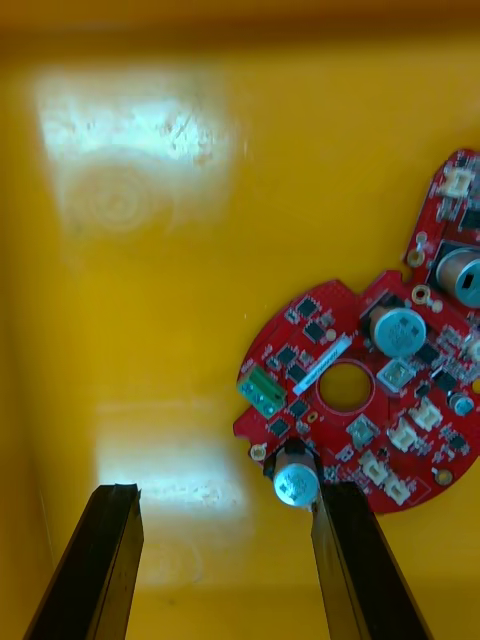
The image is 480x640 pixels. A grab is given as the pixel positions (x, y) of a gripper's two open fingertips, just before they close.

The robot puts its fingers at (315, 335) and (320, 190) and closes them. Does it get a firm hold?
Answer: No

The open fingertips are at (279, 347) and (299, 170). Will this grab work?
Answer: No

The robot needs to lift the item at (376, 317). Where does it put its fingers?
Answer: [[383, 396], [399, 255]]

